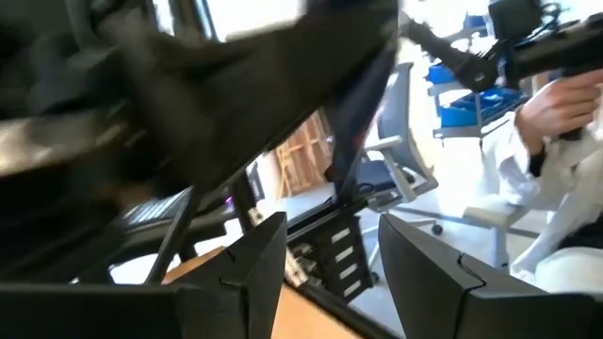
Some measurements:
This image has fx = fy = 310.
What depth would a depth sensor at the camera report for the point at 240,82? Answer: Around 10.0 cm.
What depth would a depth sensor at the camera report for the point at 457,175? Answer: Around 295.3 cm.
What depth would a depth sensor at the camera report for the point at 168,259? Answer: Around 46.8 cm.
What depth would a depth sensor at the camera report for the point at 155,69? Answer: Around 9.2 cm.
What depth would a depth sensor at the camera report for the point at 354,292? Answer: Around 67.6 cm.
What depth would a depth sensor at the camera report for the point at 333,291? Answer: Around 64.3 cm.
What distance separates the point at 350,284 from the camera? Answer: Around 66.9 cm.
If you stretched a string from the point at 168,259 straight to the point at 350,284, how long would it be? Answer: Around 38.8 cm.
